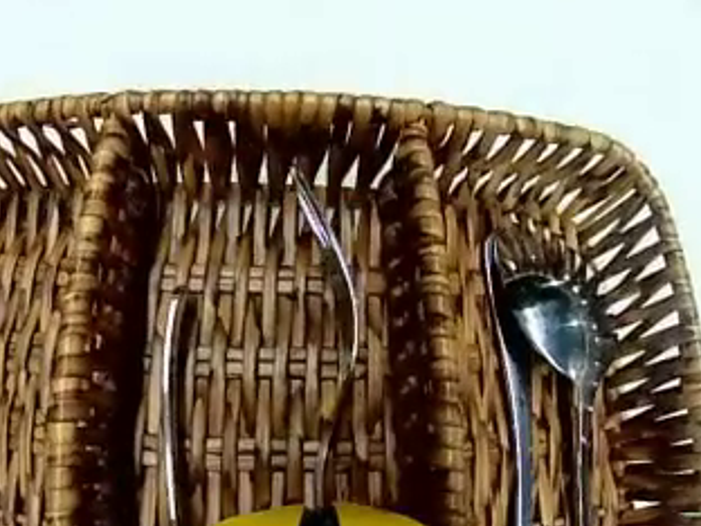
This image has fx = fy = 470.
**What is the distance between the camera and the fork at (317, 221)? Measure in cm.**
15 cm.

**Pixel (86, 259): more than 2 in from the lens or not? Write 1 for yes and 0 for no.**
1

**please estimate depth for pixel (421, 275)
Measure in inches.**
4 in.

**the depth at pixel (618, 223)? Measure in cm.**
15 cm.

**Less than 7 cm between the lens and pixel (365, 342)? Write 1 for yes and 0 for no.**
0

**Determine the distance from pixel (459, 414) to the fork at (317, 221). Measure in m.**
0.08 m.

